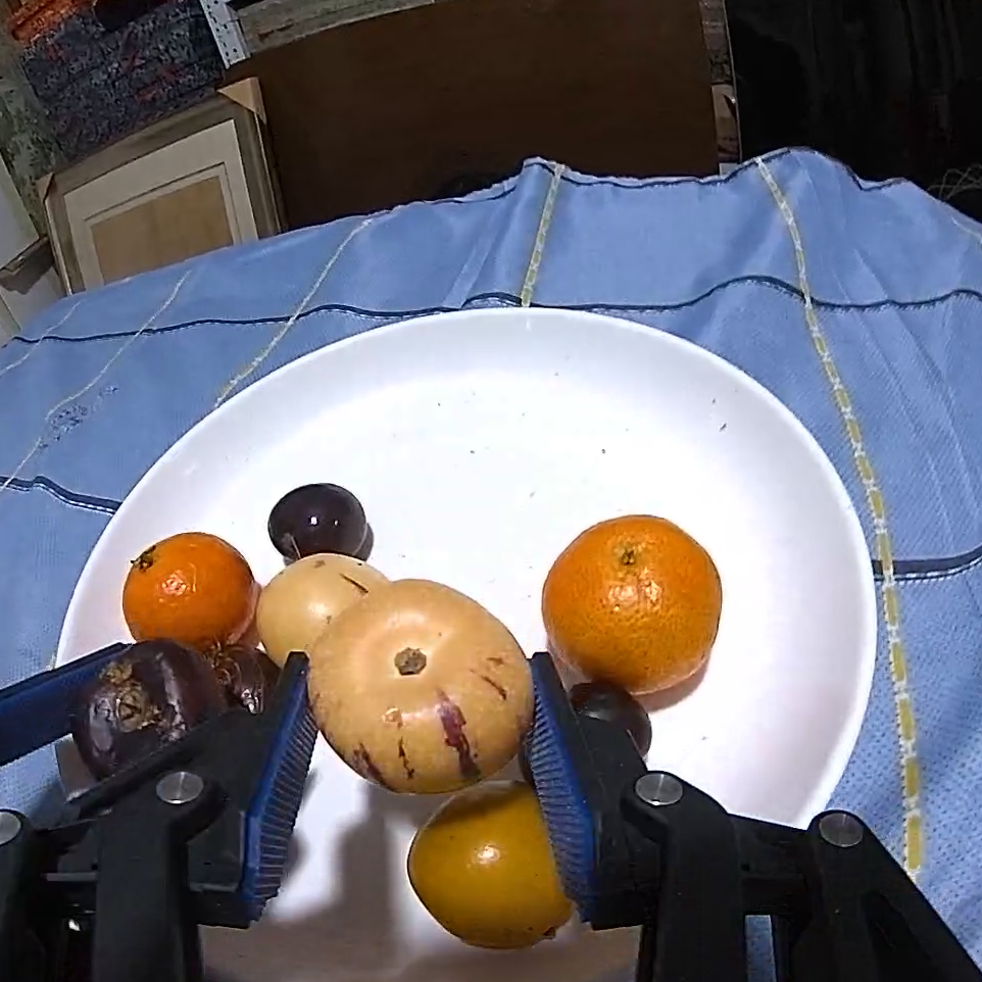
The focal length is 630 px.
Putting the larger tan-orange fruit at pixel column 635, row 596 into the spot the matte tan round fruit at pixel column 420, row 683 currently occupies means moving it which way in the image, right or left?
left

Looking from the camera, should the label 'the matte tan round fruit at pixel column 420, row 683 is on the right of the larger tan-orange fruit at pixel column 635, row 596' be rejected?
yes

